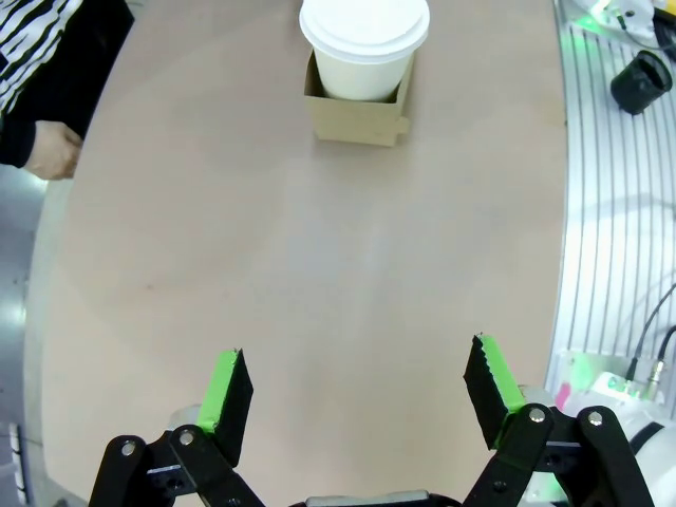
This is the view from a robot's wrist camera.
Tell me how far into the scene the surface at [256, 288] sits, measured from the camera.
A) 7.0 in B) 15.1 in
B
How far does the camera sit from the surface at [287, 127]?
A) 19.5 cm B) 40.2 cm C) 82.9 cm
B
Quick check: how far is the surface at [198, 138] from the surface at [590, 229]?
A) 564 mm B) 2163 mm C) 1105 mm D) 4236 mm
A
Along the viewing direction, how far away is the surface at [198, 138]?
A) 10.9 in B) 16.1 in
B
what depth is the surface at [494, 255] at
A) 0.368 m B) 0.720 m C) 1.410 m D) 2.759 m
A
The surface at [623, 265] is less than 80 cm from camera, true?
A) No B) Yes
B
